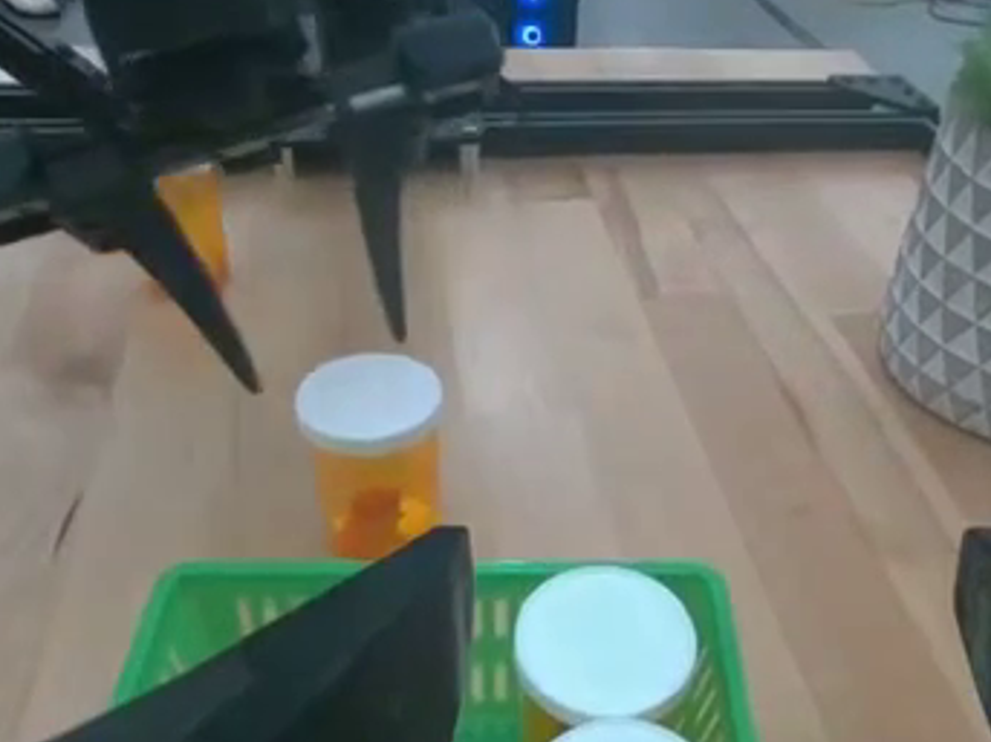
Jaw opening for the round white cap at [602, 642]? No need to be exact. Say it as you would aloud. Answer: Four centimetres.
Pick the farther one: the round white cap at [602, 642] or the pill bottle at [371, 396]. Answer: The pill bottle.
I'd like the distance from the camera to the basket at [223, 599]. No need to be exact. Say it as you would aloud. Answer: Twenty-five centimetres.
